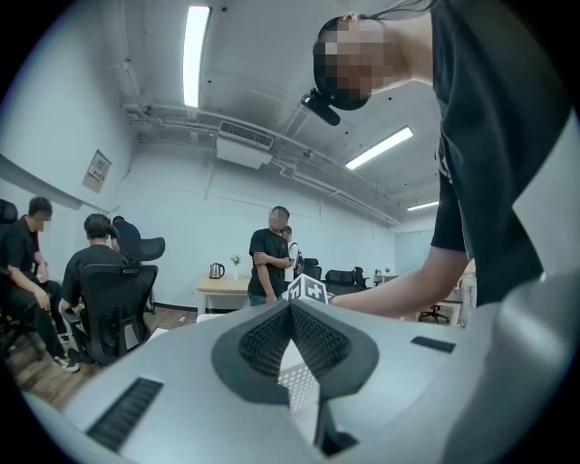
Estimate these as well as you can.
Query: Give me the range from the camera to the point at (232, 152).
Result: The estimated depth of the point at (232, 152) from the camera is 2.21 metres.
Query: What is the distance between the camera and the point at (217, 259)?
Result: The z-distance from the camera to the point at (217, 259) is 2.35 metres.
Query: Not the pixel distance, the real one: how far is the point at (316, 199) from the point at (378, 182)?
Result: The point at (378, 182) lies at a distance from the point at (316, 199) of about 2.34 metres.
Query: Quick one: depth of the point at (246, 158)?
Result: The range from the camera to the point at (246, 158) is 2.36 metres.
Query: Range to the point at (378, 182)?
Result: The distance between the camera and the point at (378, 182) comes out to 3.90 metres.
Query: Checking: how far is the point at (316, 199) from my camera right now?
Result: The distance between the camera and the point at (316, 199) comes out to 3.61 metres.
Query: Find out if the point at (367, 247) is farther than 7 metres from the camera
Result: No
